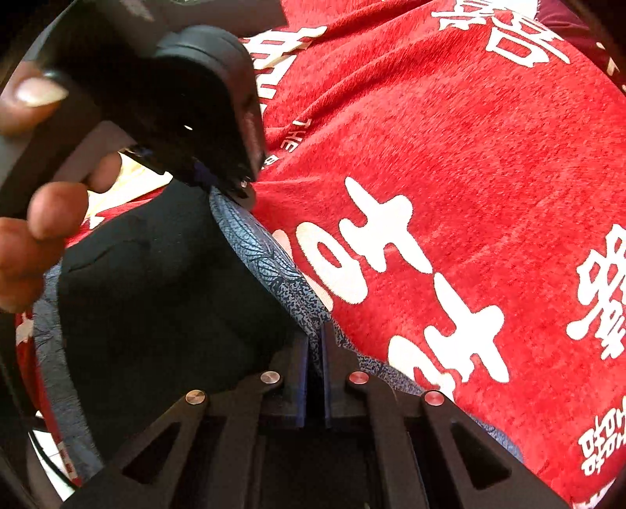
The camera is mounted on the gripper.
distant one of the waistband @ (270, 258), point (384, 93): point (384, 93)
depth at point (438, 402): 6.0 cm
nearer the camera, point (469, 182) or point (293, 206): point (469, 182)
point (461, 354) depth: 24.6 cm
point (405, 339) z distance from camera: 24.9 cm
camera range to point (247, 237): 14.2 cm
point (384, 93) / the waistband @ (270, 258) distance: 33.7 cm
